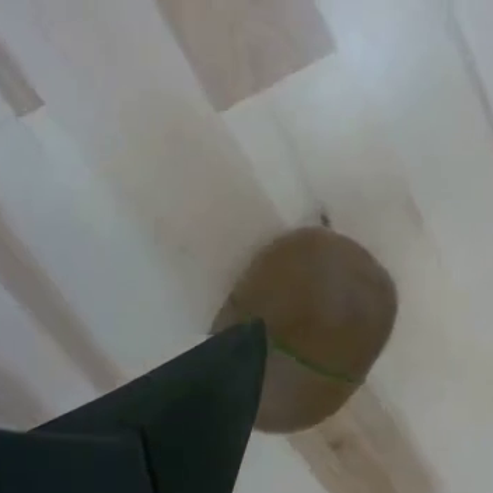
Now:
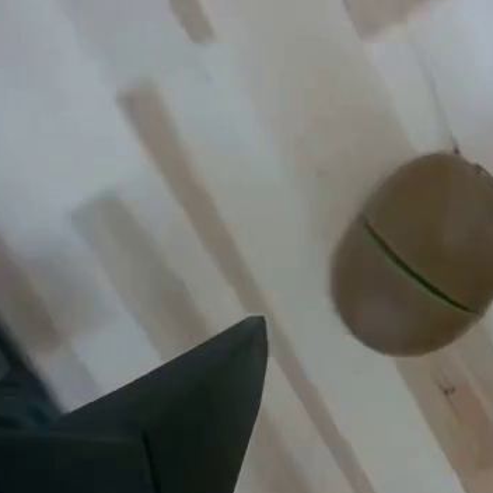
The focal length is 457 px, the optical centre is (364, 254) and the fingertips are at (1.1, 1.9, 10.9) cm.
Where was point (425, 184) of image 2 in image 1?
[298, 263]
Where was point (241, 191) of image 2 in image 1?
[89, 275]
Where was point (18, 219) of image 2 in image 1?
out of view
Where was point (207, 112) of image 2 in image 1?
[38, 189]
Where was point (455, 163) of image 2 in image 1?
[325, 237]
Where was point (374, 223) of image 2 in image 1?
[250, 307]
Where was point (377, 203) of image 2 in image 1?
[251, 282]
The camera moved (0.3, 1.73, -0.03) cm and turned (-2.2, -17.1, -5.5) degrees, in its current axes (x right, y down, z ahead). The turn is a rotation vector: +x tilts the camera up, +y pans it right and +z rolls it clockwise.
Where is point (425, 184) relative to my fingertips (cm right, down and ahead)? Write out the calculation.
In image 1: (298, 263)
Lens distortion: small
Corrected for the turn = (298, 263) rotated by (2.2, 17.1, 5.5) degrees = (436, 246)
Parallax in y = 246 - 184 = 62 px
Pixels from centre = 246 - 254 = -8 px
Depth = (focal length × move down - pixels from centre × move ahead) / parallax = (457 × 1.73 - (-8) × (-0.03)) / 62 = (790.61 - 0.24) / 62 = 790.37 / 62 = 12.7 cm
Right of the camera = (x - centre x) × depth / focal length = (425 - 364) × 12.7 / 457 = 1.7 cm
Down from the camera = (y - centre y) × depth / focal length = (184 - 254) × 12.7 / 457 = -1.9 cm
Offset = (right, down, depth) - fingertips = (1.7, -1.9, 12.7) - (1.1, 1.9, 10.9) = (0.6, -3.8, 1.8) cm
Is that point where the fingertips would close? no
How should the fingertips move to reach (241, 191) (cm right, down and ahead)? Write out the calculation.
In image 1: (89, 275)
Lens distortion: small
Corrected for the turn = (89, 275) rotated by (2.2, 17.1, 5.5) degrees = (251, 239)
Parallax in y = 239 - 191 = 48 px
Pixels from centre = 239 - 254 = -15 px
Depth = (focal length × move down - pixels from centre × move ahead) / parallax = (457 × 1.73 - (-15) × (-0.03)) / 48 = (790.61 - 0.45) / 48 = 790.16 / 48 = 16.5 cm
Right of the camera = (x - centre x) × depth / focal length = (241 - 364) × 16.5 / 457 = -4.4 cm
Down from the camera = (y - centre y) × depth / focal length = (191 - 254) × 16.5 / 457 = -2.3 cm
Offset = (right, down, depth) - fingertips = (-4.4, -2.3, 16.5) - (1.1, 1.9, 10.9) = (-5.5, -4.2, 5.6) cm
Is that point where the fingertips would close? no
